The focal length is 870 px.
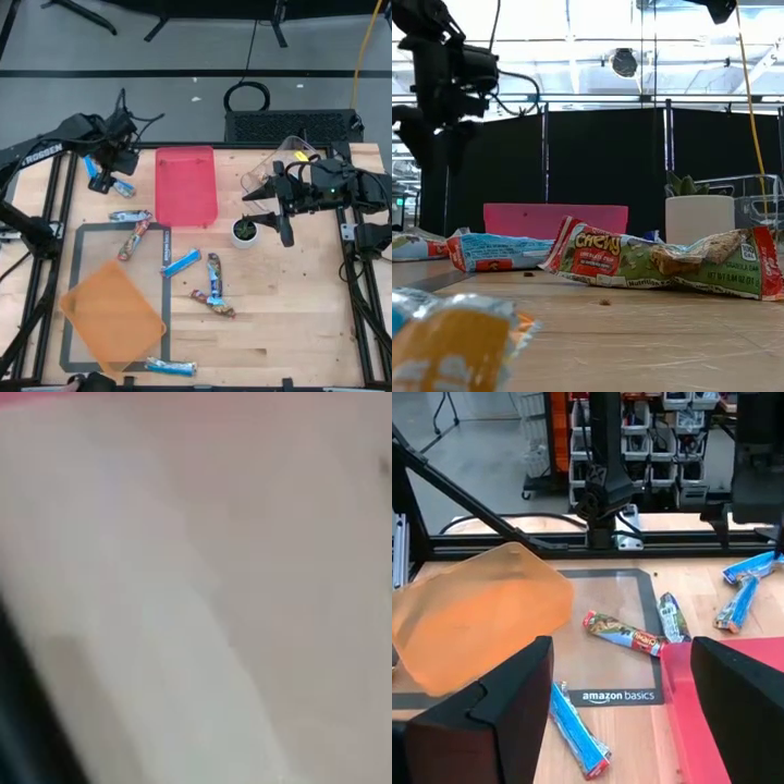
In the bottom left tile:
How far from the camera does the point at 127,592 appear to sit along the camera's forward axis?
10.43 inches

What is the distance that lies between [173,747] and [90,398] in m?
0.101

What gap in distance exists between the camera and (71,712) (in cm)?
28.2

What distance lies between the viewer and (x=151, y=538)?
0.258 meters

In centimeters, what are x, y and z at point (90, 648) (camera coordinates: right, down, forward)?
(-2.9, 1.8, 27.4)

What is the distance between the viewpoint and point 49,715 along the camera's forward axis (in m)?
0.282

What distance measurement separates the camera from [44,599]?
27.8 centimetres

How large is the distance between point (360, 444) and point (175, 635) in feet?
0.254

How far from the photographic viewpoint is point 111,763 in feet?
0.916

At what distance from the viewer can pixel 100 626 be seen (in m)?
0.271

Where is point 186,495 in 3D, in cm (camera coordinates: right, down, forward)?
(-0.1, -2.5, 25.1)

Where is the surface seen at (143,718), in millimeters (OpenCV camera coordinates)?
(-14, 39, 271)

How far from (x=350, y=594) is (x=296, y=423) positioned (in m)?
0.047

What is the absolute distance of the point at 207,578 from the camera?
9.96 inches

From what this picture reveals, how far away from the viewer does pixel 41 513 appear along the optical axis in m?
0.272
